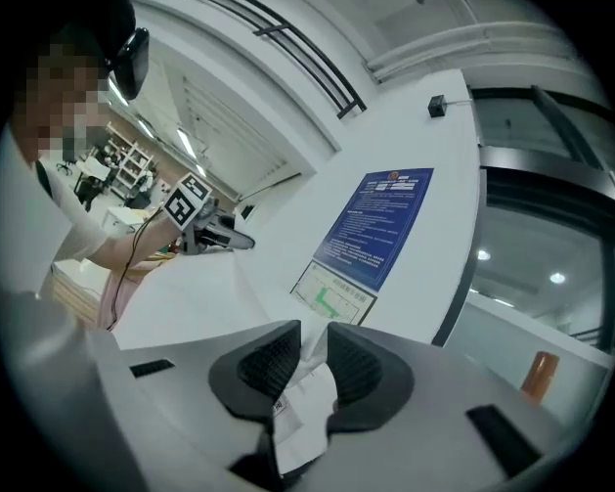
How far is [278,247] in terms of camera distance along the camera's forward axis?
85.3 centimetres

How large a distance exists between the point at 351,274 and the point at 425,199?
31.4cm

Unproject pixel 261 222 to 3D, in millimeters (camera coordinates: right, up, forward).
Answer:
(-474, 242, 1483)

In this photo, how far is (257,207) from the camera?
218.3cm

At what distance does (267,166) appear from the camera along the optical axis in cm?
218.3

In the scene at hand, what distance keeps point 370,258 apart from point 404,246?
0.10m

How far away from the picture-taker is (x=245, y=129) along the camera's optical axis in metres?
1.50

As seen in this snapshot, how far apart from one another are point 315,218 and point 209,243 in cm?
52.3

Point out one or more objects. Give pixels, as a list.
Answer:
- cloth [303, 408]

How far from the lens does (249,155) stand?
209.0 centimetres

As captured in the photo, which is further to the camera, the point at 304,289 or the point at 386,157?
the point at 386,157

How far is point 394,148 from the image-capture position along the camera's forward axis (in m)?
0.58

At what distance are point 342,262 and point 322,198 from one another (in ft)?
1.58

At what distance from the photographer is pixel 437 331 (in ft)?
0.66

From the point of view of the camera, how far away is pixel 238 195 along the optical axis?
548.6 centimetres

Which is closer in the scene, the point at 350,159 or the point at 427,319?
the point at 427,319

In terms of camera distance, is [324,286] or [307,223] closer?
[324,286]

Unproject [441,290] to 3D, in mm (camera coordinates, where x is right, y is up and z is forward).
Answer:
(271, -90, 229)
